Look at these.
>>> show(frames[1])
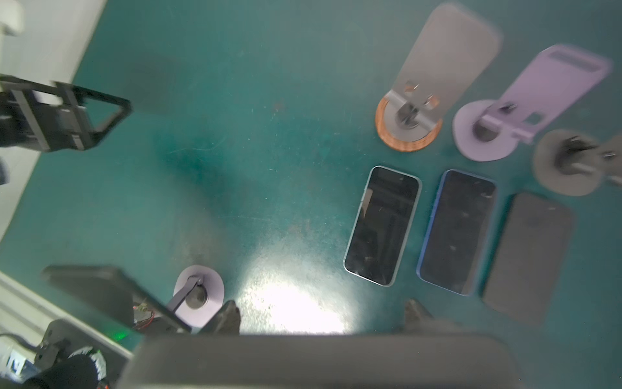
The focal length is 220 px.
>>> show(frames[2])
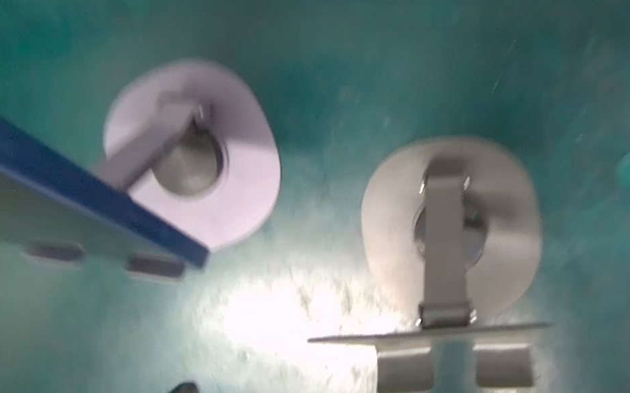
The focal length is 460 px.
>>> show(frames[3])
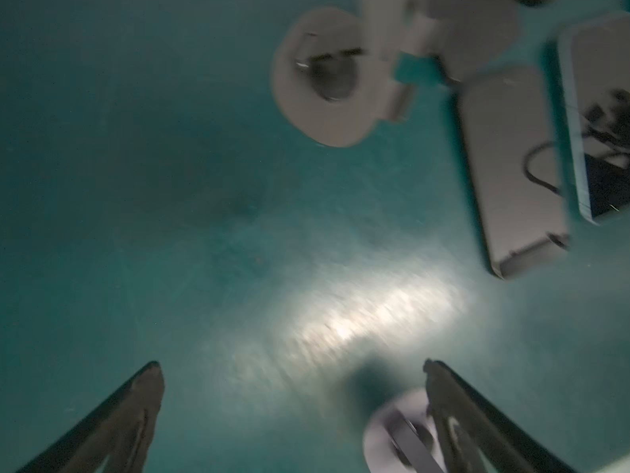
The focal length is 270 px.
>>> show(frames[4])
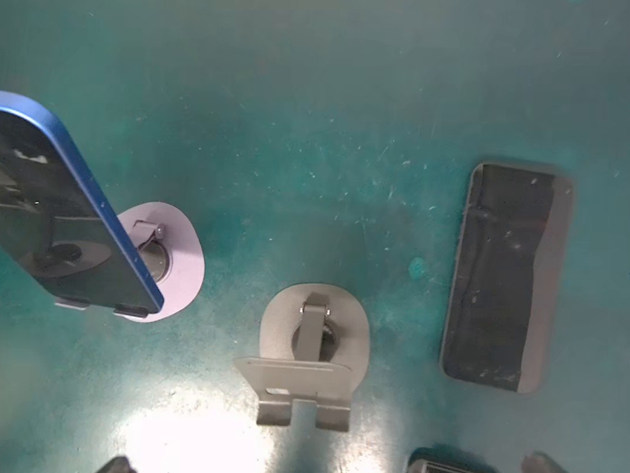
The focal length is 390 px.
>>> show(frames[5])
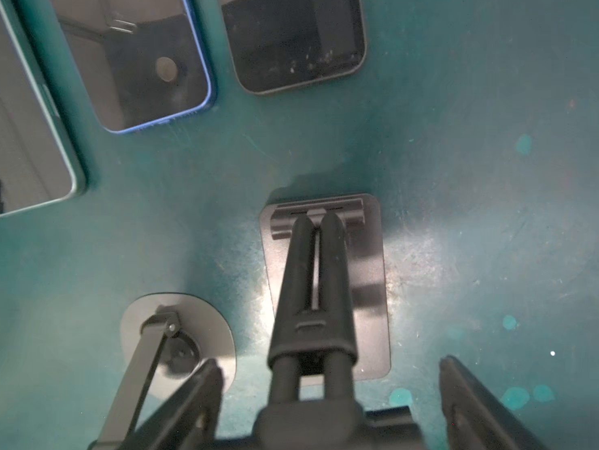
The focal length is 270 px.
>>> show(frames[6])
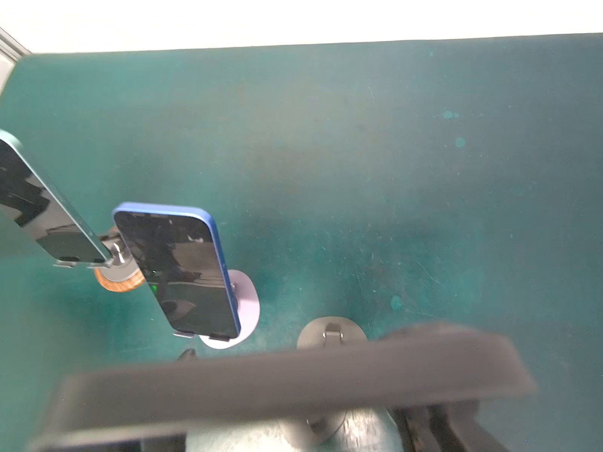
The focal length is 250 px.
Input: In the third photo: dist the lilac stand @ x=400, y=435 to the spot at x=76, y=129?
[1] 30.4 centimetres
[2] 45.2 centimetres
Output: 1
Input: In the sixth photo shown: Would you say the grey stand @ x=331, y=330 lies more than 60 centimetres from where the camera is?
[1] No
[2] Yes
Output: 1
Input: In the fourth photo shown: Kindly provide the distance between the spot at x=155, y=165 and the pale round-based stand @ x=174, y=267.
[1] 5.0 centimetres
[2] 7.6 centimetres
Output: 2
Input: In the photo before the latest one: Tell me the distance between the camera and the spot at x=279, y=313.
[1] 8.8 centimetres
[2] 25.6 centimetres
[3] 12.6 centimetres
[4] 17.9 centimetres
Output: 1
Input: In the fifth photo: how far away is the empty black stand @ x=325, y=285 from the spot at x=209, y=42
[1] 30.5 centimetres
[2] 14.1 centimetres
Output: 2
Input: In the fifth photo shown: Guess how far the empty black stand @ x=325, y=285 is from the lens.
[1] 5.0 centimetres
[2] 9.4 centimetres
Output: 2
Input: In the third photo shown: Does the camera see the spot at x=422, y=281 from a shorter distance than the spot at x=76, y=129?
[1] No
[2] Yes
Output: 1
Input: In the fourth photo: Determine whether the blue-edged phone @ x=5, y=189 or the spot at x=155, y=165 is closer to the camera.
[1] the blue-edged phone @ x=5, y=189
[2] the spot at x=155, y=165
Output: 1
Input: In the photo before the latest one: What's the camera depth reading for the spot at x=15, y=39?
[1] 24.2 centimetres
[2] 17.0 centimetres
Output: 2
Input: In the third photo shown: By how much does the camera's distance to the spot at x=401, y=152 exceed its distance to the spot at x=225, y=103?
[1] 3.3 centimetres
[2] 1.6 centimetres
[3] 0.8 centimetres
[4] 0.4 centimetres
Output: 1
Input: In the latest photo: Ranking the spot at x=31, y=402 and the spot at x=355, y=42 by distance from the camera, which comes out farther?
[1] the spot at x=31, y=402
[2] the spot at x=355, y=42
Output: 2
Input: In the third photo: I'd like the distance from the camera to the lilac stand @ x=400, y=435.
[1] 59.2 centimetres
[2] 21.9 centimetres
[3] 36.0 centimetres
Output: 2
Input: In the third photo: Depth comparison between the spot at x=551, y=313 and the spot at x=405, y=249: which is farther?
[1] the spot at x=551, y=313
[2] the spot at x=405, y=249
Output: 1
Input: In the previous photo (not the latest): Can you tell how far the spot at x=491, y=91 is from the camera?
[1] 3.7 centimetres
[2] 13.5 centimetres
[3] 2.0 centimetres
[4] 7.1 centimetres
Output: 2
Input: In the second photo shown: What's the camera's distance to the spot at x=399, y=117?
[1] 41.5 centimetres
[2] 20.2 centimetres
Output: 2
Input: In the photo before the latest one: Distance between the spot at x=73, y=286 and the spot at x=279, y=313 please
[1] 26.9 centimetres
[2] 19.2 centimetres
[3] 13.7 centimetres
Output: 2
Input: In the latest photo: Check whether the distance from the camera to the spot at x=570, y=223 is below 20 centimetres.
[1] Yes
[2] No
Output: 2
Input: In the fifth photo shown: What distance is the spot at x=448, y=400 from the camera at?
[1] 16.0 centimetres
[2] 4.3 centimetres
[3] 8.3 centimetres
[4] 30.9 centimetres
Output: 3
